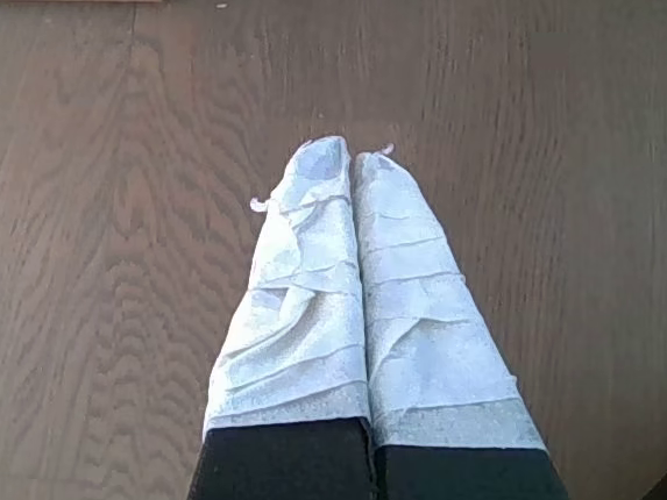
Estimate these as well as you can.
**Question:** Work out how far pixel column 562, row 285 is from the camera's viewpoint. [cm] Digits only.
**Answer:** 65.5

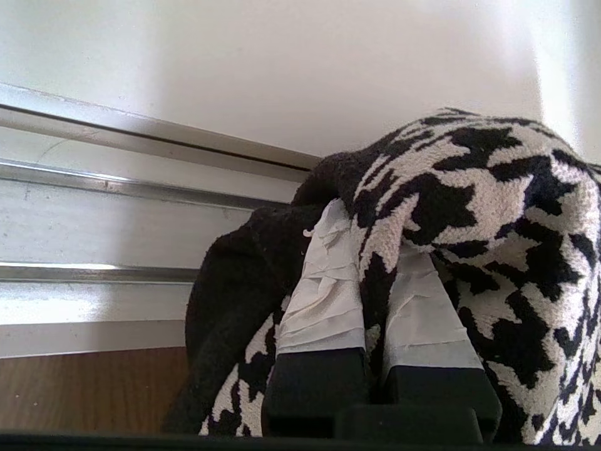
**Question:** Work out how far pixel column 186, row 160 is from the camera's viewpoint. [cm] Digits only.
**Answer:** 21.6

